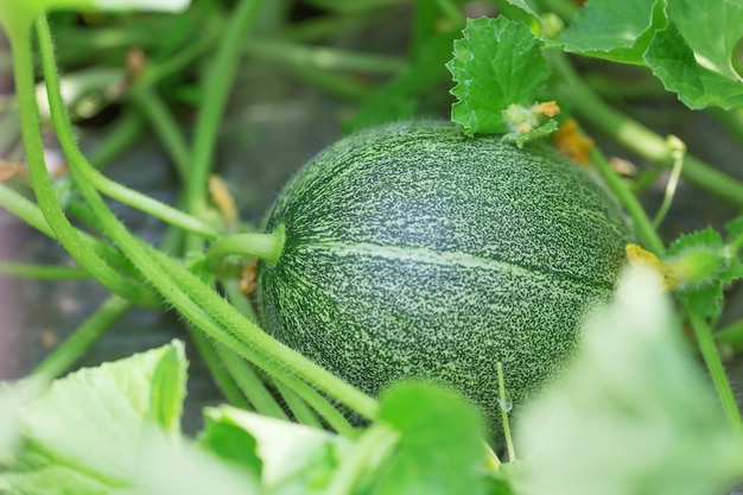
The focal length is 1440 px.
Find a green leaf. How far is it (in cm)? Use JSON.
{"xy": [494, 74], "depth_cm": 58.5}
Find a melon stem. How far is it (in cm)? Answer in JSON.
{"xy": [248, 247], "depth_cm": 58.3}
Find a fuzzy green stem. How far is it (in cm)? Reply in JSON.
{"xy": [46, 185], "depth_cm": 53.9}
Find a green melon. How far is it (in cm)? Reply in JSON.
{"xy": [440, 260], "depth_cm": 55.7}
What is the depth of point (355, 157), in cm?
59.3
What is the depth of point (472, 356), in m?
0.56
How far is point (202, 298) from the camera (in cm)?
55.2
